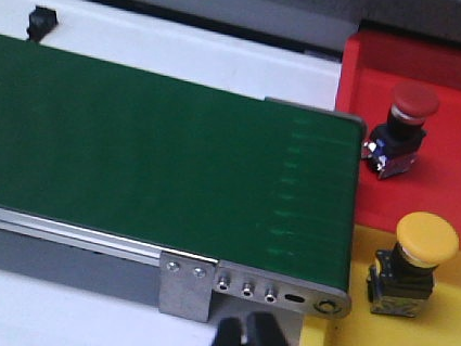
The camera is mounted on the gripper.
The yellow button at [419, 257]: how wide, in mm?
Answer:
Roughly 36 mm.
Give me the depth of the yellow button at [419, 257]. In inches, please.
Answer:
It's about 12.5 in away.
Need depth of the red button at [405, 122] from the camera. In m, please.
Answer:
About 0.414 m.
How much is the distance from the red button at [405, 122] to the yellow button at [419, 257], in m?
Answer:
Around 0.137 m.
